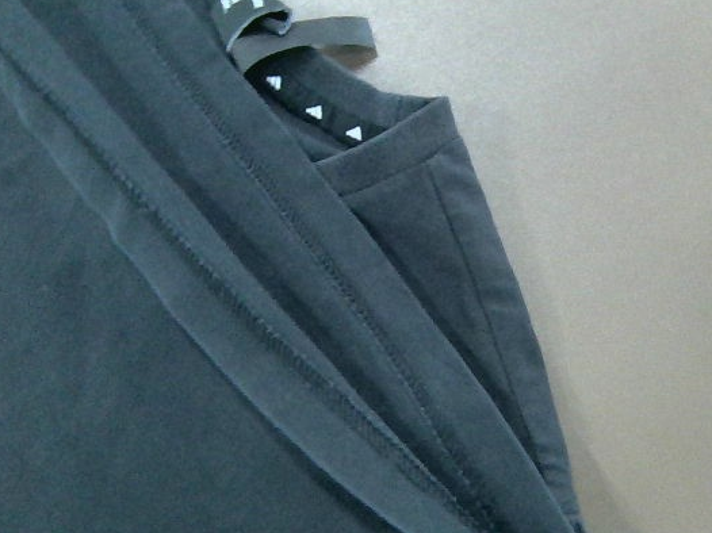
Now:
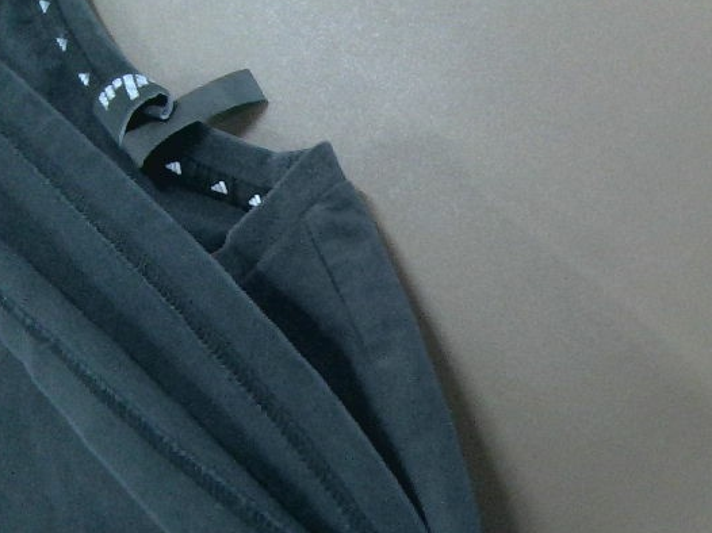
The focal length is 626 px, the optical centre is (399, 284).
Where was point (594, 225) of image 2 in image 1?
[682, 235]
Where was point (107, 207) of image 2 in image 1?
[223, 104]
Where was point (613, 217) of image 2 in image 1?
[701, 232]
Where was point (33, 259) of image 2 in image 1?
[133, 134]
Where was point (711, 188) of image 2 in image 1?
out of view
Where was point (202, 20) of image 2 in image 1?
out of view
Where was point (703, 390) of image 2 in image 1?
out of view
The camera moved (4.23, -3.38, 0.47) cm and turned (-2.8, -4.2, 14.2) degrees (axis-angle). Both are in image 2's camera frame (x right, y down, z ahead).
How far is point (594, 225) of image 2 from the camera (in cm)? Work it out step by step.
Match in image 1: (682, 235)
Lens distortion: small
Corrected for the turn = (682, 235) rotated by (2.8, 4.2, -14.2) degrees = (716, 125)
Disparity in x = 716 - 594 = 122 px
Pixels from centre = 716 - 399 = 317 px
Depth = (focal length * move right - pixels from centre * move ahead) / disparity = (626 * 4.23 - 317 * 0.47) / 122 = (2647.98 - 148.99) / 122 = 2498.99 / 122 = 20.5 cm
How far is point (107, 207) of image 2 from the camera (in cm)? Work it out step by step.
Match in image 1: (223, 104)
Lens distortion: small
Corrected for the turn = (223, 104) rotated by (2.8, 4.2, -14.2) degrees = (227, 118)
Disparity in x = 227 - 107 = 120 px
Pixels from centre = 227 - 399 = -172 px
Depth = (focal length * move right - pixels from centre * move ahead) / disparity = (626 * 4.23 - (-172) * 0.47) / 120 = (2647.98 - (-80.84)) / 120 = 2728.82 / 120 = 22.7 cm
